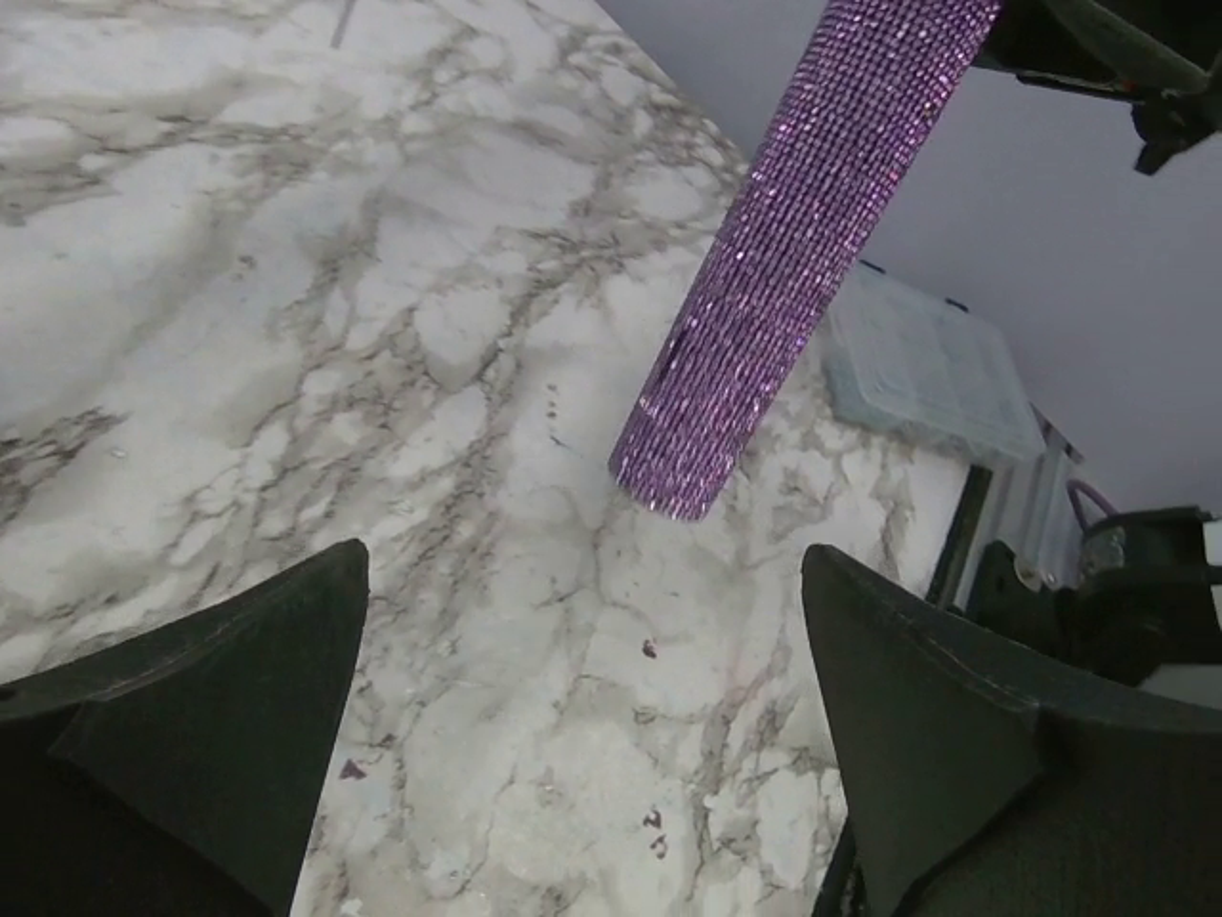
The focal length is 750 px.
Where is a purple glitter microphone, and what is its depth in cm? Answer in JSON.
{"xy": [884, 62], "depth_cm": 18.2}
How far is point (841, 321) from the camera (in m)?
0.561
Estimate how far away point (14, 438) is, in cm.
27.9
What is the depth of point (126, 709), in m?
0.076
